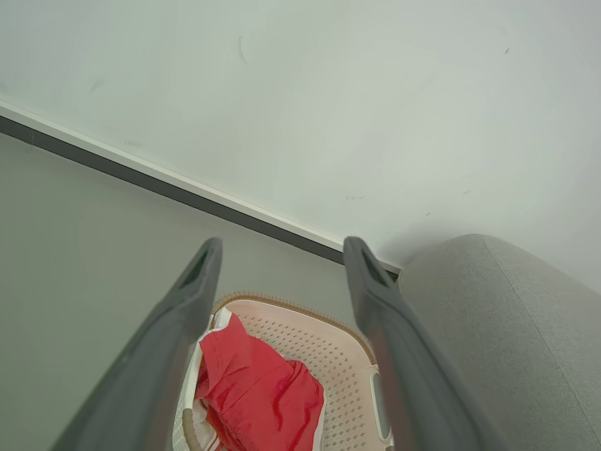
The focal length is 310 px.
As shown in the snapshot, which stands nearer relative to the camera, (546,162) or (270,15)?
(270,15)

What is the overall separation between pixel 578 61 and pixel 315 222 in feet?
1.94

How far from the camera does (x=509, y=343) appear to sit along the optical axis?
514mm

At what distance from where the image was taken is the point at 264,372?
18.50 inches

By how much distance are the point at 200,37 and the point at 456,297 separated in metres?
0.67

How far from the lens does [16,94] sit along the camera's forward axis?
50.8 cm

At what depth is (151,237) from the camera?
1.934 ft

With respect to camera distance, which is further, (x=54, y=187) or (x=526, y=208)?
(x=526, y=208)

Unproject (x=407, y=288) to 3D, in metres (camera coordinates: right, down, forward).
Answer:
(0.254, 0.151, 0.738)

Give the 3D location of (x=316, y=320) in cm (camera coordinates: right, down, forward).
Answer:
(2.7, 16.2, 51.4)

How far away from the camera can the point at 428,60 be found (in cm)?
55.2

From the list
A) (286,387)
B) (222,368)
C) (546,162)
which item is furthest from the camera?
(546,162)

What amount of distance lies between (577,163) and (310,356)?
0.74 metres

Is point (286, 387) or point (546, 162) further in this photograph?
point (546, 162)

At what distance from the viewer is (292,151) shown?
2.104ft

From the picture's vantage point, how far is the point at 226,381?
0.38 meters

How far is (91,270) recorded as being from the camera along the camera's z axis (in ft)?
1.58

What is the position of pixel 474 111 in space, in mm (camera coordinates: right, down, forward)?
(340, -223, 620)

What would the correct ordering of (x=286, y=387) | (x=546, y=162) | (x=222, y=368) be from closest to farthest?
(x=222, y=368) < (x=286, y=387) < (x=546, y=162)

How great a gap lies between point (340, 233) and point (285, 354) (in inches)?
13.73

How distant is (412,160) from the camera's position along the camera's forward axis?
2.230ft

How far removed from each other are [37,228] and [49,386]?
265 mm

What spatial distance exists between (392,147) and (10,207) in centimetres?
71.8
